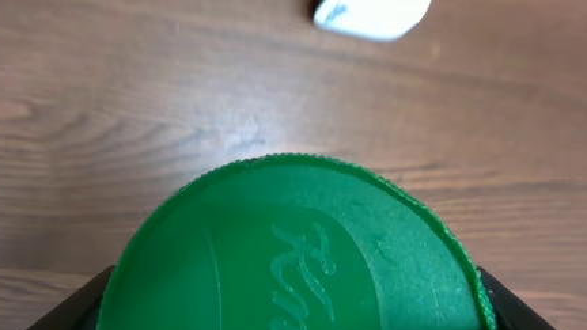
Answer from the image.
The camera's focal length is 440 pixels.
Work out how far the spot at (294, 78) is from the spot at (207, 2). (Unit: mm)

approx. 101 mm

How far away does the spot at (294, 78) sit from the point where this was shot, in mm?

approx. 395 mm

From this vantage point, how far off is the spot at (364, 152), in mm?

approx. 418 mm

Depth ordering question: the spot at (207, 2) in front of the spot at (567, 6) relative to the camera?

yes

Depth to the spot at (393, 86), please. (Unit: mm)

approx. 429 mm

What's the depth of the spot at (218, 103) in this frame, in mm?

approx. 372 mm

